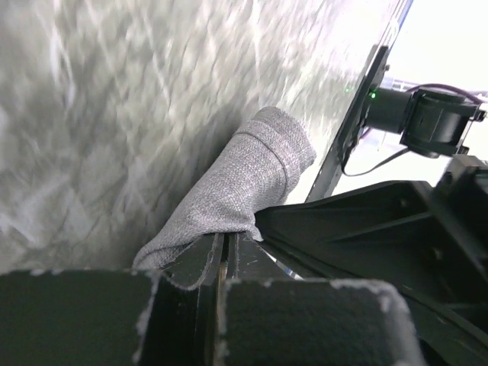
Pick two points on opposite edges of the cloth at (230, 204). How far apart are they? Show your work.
True size ≈ 3.2 cm
Edges: (199, 180), (254, 224)
Size in pixels = sqrt((254 - 199)^2 + (224 - 180)^2) = 70 px
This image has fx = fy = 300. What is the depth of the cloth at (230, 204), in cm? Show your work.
Depth = focal length * true size / size in pixels = 300 * 3.2 / 70 = 13.7 cm
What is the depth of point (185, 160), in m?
0.15
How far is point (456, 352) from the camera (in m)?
0.09
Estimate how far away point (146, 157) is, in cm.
12.6
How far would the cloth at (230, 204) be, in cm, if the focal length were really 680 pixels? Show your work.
Depth = focal length * true size / size in pixels = 680 * 3.2 / 70 = 31.1 cm
